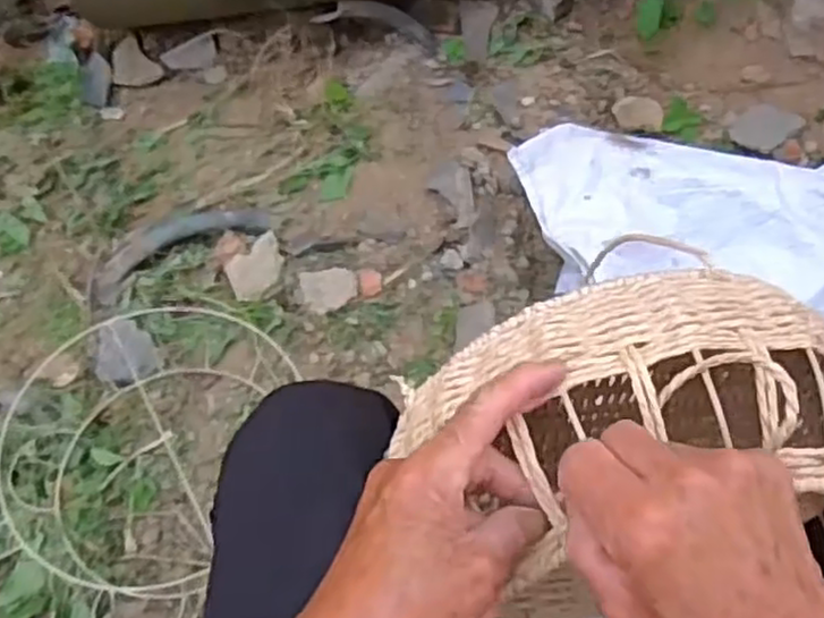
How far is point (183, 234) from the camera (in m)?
0.980
